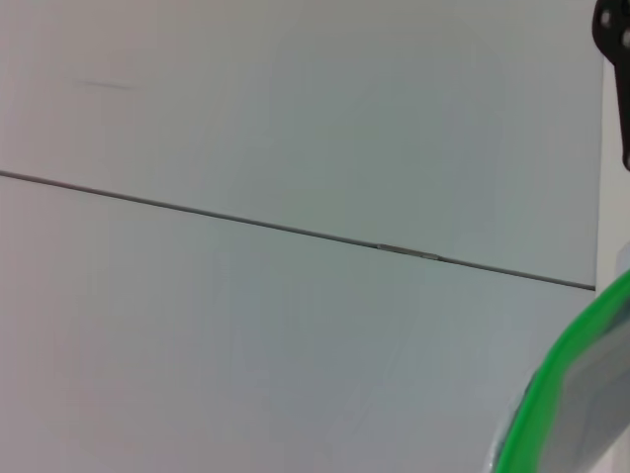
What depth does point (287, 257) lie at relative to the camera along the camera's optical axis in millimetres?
431

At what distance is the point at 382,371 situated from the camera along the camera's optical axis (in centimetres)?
41.0

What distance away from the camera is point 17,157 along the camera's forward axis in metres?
0.443

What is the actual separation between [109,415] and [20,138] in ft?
0.703

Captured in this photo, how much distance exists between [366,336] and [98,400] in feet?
0.597

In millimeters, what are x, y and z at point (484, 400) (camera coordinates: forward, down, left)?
(408, 110, -113)

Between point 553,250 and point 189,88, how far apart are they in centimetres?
29.7

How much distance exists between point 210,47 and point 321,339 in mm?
244

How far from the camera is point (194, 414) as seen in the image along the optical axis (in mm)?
395

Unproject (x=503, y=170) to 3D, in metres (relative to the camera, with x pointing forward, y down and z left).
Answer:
(0.457, -0.049, -0.142)

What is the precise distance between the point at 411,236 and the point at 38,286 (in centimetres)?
26.4

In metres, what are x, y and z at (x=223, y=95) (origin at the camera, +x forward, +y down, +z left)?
(0.465, -0.109, 0.071)

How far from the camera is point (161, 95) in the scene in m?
0.463

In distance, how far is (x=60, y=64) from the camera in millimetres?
467

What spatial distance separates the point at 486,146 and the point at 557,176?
57mm

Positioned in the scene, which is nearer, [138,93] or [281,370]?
[281,370]

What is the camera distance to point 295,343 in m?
0.412

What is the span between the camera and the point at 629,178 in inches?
16.47

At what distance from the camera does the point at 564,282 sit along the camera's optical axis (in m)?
0.436

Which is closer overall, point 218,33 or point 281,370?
point 281,370
